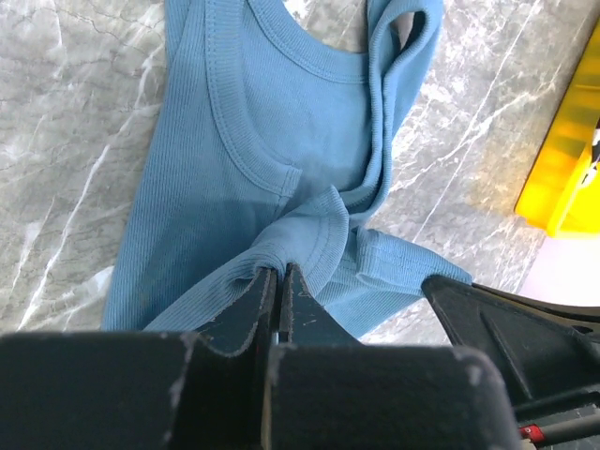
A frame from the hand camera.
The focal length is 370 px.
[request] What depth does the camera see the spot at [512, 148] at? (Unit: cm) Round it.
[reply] 44cm
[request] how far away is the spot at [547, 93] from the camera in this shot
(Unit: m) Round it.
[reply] 0.44m
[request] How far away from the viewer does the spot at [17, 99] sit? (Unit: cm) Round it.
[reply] 15cm
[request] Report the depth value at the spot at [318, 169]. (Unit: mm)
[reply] 258mm
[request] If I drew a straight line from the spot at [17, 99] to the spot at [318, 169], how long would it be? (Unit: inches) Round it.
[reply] 7in
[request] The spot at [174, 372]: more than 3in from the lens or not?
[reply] no
